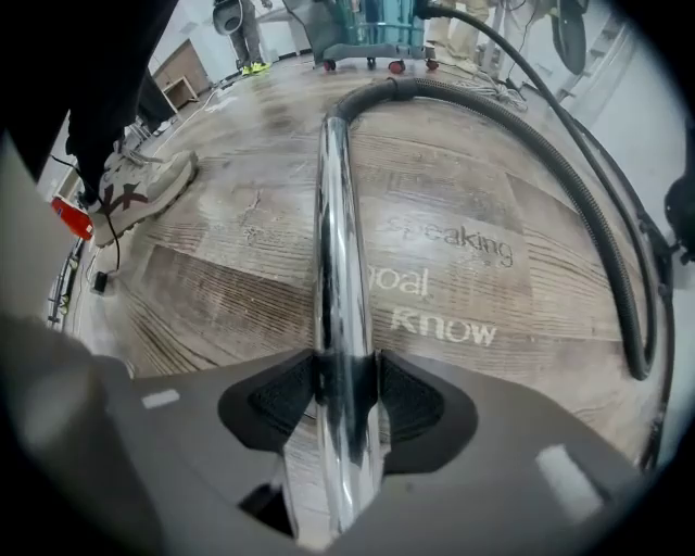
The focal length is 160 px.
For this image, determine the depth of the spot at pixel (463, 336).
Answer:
That's 10 centimeters.
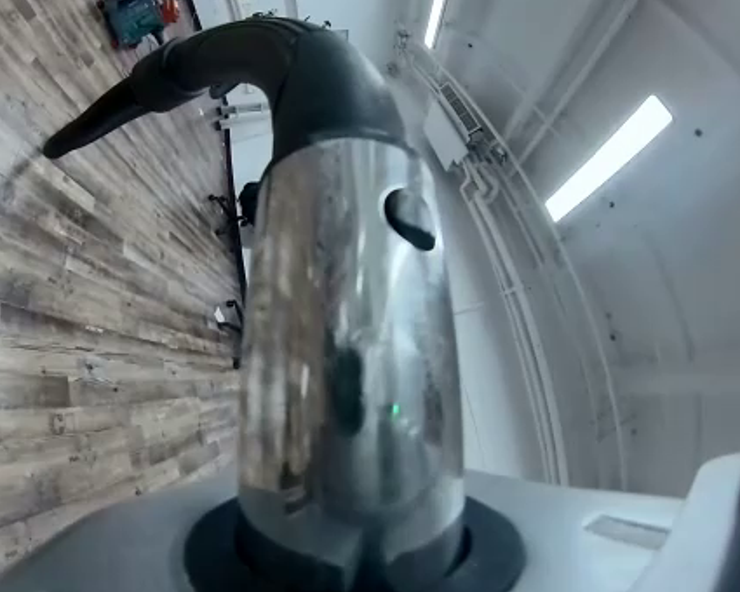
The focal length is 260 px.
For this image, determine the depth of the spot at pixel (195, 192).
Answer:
That's 208 centimeters.
